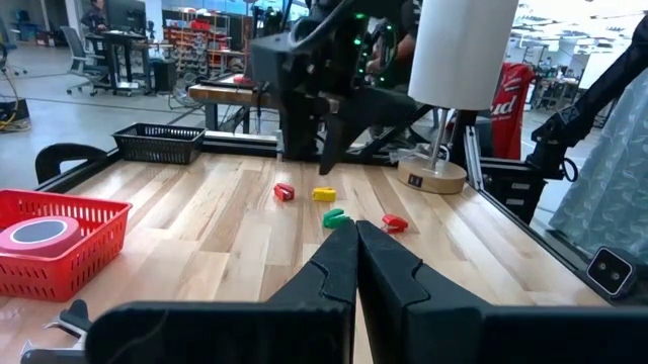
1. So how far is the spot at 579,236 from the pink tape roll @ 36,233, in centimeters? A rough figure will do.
244
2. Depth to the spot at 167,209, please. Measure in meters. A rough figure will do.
0.49
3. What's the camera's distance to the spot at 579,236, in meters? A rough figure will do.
1.94
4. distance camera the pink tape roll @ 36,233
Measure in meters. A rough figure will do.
0.31
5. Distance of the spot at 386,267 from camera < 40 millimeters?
No
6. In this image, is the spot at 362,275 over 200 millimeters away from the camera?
No
